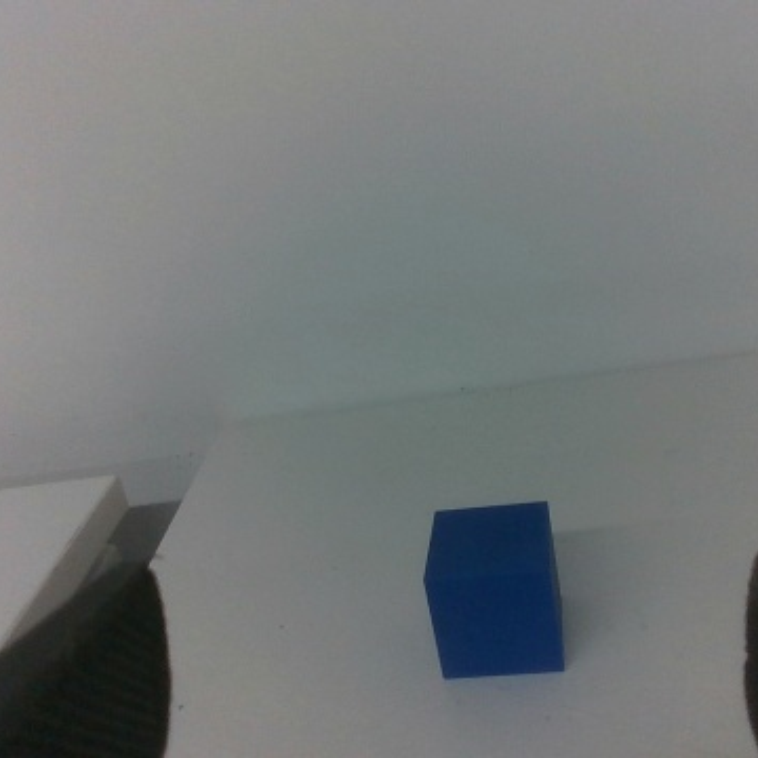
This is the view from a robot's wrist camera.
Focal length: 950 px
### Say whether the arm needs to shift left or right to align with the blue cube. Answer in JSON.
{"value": "right"}

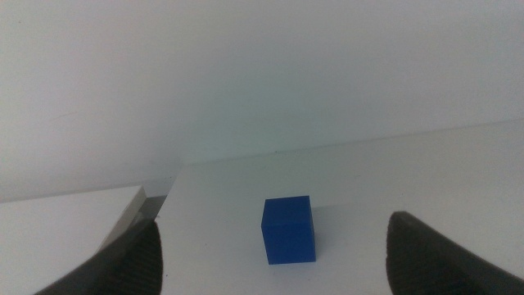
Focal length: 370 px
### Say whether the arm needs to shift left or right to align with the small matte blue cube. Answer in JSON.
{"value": "right"}

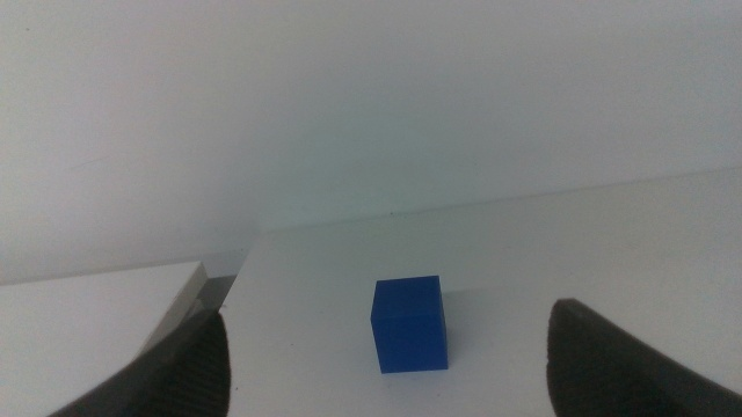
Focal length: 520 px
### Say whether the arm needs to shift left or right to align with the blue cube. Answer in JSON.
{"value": "right"}

